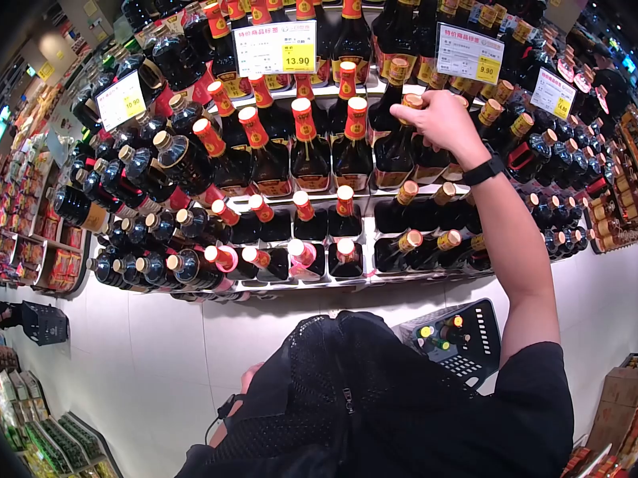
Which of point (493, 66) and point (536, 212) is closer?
point (493, 66)

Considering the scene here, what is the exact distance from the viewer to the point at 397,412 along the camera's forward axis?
7.87 inches

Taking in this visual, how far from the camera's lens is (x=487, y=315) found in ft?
3.218

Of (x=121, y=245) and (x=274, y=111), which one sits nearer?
(x=274, y=111)

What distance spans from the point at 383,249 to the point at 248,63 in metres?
0.488

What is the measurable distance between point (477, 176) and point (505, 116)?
0.383 metres

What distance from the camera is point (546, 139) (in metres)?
0.333

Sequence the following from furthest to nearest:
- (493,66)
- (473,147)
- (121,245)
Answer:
1. (121,245)
2. (493,66)
3. (473,147)

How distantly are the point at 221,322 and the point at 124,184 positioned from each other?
4.119 feet

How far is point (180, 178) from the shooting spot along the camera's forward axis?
0.468m

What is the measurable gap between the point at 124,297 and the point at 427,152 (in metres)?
2.390

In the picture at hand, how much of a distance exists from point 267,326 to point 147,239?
3.387 ft

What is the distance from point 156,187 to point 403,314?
1384mm

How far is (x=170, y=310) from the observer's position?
5.138 feet

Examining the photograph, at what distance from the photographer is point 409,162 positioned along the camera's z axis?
47.4cm

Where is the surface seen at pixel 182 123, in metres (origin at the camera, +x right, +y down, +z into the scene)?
(-0.303, -0.255, 0.441)

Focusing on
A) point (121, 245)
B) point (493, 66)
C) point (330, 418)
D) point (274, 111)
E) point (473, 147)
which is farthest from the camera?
point (121, 245)

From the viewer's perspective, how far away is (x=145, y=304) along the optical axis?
1589 mm

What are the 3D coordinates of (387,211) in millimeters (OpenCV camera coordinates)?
(157, -64, 552)

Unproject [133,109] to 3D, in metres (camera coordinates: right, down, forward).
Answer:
(-0.422, -0.295, 0.382)

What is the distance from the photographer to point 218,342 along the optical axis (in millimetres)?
1473

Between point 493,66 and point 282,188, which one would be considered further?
point 282,188

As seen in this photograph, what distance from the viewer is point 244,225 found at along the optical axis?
2.036ft
